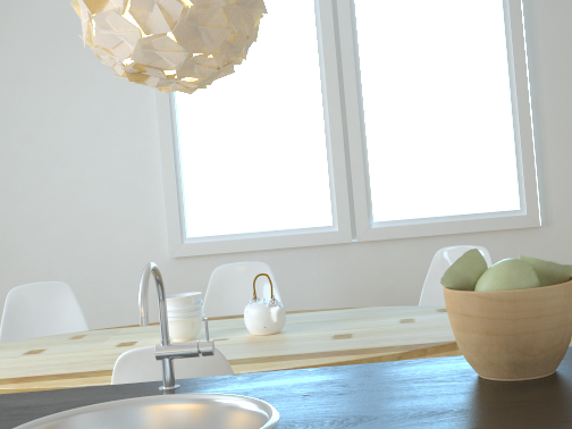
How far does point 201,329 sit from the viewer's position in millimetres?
3797

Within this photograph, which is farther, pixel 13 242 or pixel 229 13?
pixel 13 242

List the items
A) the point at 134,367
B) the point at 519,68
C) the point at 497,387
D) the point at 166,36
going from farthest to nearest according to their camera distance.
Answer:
the point at 519,68, the point at 166,36, the point at 134,367, the point at 497,387

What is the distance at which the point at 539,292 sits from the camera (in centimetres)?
145

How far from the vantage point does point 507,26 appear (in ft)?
16.3

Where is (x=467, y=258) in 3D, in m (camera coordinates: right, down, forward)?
(0.28, 0.07, 1.52)

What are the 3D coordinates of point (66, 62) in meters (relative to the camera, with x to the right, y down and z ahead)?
(-1.12, -0.78, 5.18)

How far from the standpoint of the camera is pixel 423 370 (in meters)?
1.64

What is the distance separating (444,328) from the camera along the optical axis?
331cm

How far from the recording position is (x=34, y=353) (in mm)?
3616

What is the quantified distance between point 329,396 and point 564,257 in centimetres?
377

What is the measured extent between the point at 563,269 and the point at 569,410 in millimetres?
273

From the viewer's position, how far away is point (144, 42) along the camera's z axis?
10.3 feet

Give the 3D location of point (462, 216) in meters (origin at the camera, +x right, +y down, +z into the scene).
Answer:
(0.89, 0.01, 5.04)

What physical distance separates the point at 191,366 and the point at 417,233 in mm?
2748

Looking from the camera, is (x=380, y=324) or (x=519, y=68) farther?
(x=519, y=68)

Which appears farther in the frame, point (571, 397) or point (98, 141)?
point (98, 141)

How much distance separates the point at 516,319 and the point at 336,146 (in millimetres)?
3635

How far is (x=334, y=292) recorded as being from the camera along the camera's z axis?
202 inches

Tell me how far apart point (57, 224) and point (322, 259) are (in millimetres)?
1368

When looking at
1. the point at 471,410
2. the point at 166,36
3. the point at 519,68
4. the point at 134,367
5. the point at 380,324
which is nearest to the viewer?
the point at 471,410

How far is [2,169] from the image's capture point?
5.23m

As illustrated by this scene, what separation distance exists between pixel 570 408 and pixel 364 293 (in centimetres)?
382
